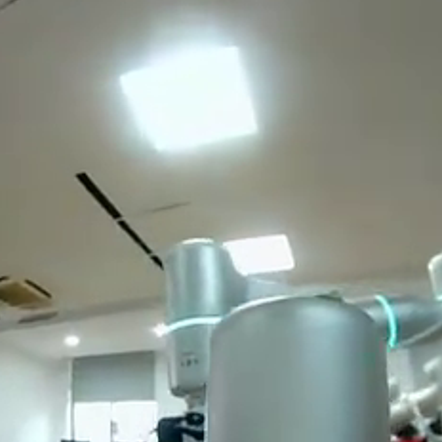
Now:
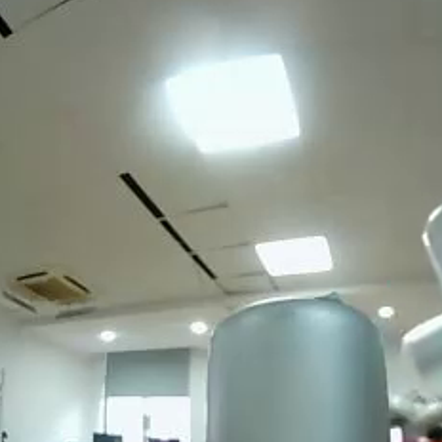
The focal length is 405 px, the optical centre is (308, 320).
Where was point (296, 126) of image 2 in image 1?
[253, 122]
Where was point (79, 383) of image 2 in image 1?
[44, 390]
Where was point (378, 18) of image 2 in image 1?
[337, 8]
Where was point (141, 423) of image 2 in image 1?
[109, 429]
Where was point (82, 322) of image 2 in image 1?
[46, 328]
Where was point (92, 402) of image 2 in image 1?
[58, 409]
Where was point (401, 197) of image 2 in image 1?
[362, 192]
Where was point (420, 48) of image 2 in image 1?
[381, 39]
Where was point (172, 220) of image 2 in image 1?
[130, 220]
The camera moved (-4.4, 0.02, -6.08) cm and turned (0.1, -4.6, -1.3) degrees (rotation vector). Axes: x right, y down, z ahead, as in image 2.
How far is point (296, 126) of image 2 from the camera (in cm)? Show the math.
Match in image 1: (253, 122)
Lens distortion: too large to triangulate
Depth by eye ≈ 204.9 cm
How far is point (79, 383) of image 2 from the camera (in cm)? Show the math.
Match in image 1: (44, 390)
Lens distortion: too large to triangulate
Depth by eye ≈ 565.6 cm
